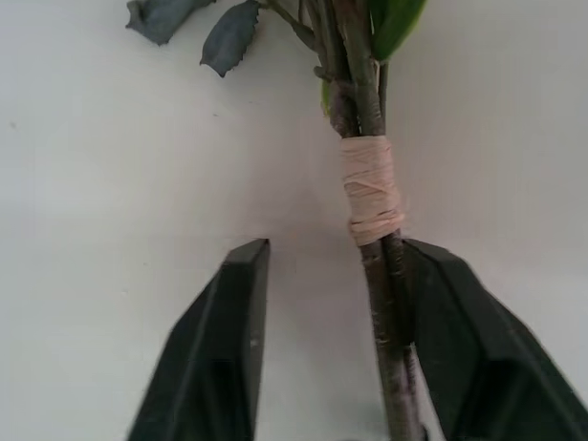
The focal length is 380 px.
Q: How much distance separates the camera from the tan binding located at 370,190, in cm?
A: ~8.9 centimetres.
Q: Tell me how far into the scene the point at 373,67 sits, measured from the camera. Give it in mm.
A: ~89 millimetres.
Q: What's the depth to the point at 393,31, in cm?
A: ~8.5 centimetres.
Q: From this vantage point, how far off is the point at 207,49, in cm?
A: ~10.8 centimetres.
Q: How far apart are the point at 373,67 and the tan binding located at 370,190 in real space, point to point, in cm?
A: ~2.9 centimetres.
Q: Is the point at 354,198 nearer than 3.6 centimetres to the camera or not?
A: No.
